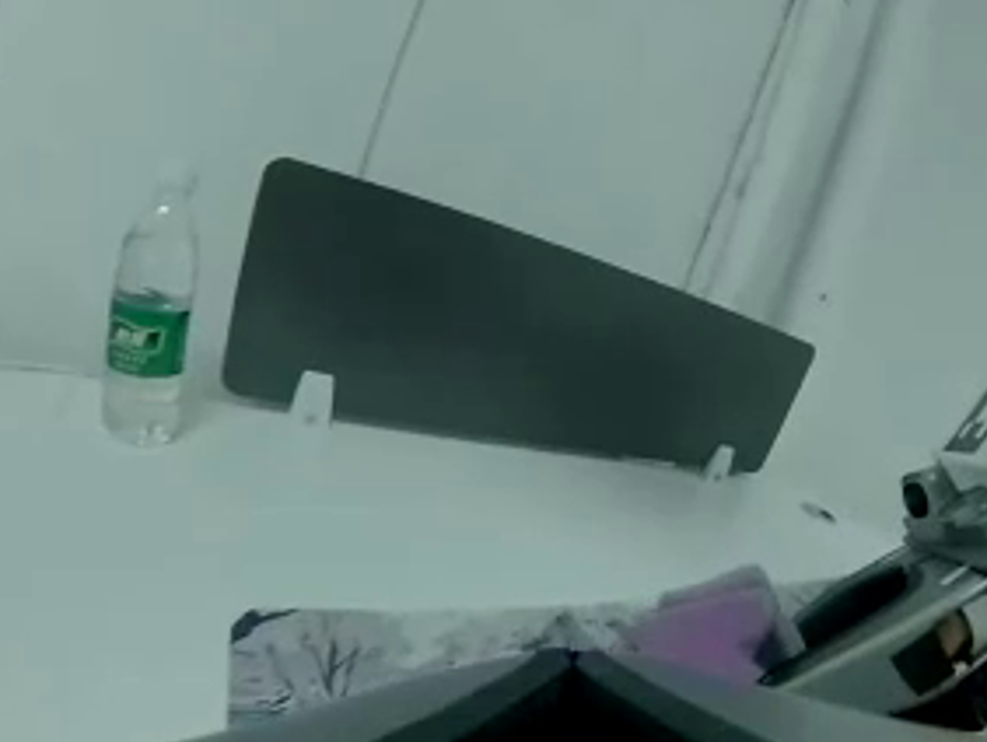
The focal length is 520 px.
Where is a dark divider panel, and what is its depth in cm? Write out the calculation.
Location: (505, 362)
Edge pixels: (493, 442), (543, 242)
Size in pixels = √((543 − 493)² + (442 − 242)²) = 206 px
Physical size ≈ 24.2 cm
Distance from the camera = focal length × physical size / size in pixels = 520 × 24.2 / 206 = 61.1 cm
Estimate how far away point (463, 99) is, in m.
0.57
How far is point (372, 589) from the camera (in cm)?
33.6
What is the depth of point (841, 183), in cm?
81.0
